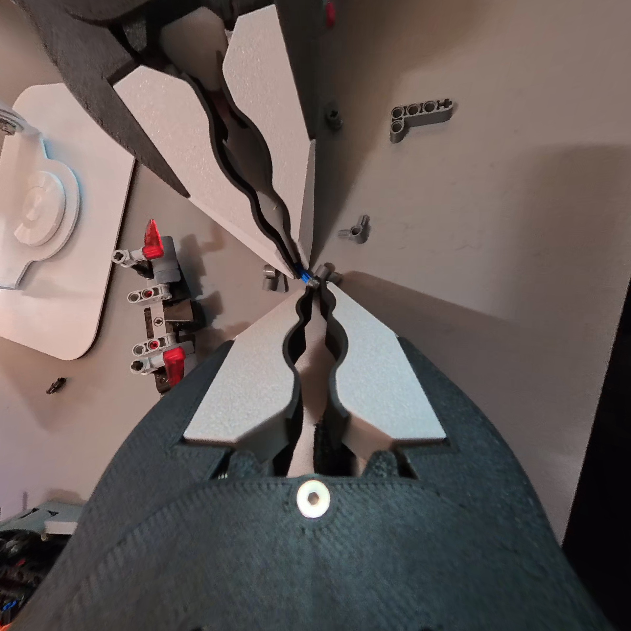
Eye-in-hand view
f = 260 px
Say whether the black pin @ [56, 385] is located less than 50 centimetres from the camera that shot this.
yes
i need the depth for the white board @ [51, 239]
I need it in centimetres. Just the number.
21.3
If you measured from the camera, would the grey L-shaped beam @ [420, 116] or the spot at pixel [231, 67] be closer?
spot at pixel [231, 67]
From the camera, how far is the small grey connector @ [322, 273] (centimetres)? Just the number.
15.2
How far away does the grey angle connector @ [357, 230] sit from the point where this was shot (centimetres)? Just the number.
14.7
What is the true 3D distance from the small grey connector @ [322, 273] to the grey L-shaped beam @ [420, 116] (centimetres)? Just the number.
9.6
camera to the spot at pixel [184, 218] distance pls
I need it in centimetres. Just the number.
18.7
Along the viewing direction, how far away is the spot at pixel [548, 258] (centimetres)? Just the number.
12.5
